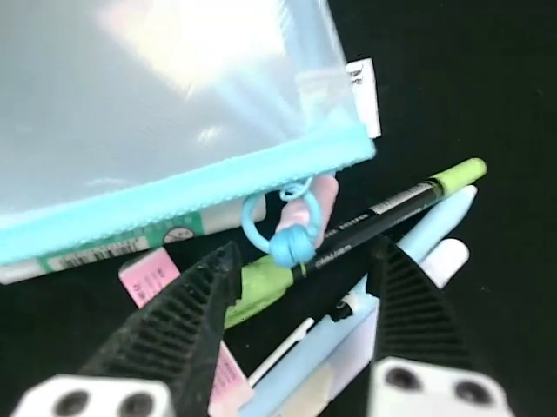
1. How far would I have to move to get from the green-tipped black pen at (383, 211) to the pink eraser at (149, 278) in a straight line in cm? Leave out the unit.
8.8
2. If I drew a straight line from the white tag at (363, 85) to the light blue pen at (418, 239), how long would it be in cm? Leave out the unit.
6.7
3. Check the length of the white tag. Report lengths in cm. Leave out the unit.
3.2
